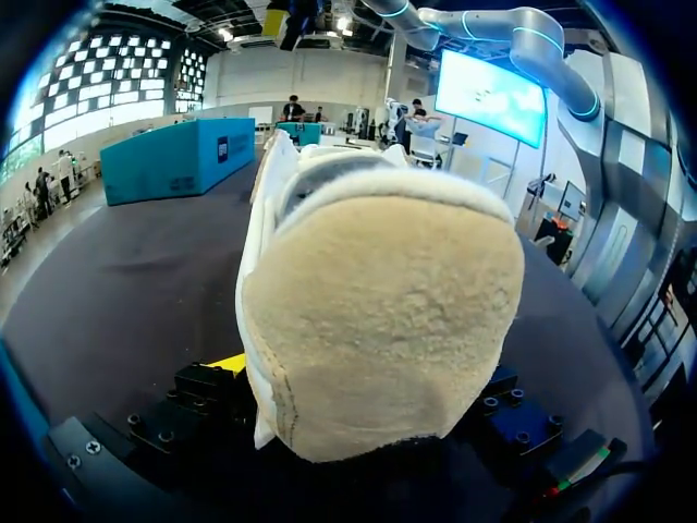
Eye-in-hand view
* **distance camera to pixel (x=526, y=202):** 2242 mm
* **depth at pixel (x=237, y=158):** 486 mm
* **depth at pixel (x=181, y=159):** 292 mm
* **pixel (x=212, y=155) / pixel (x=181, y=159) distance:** 72 mm
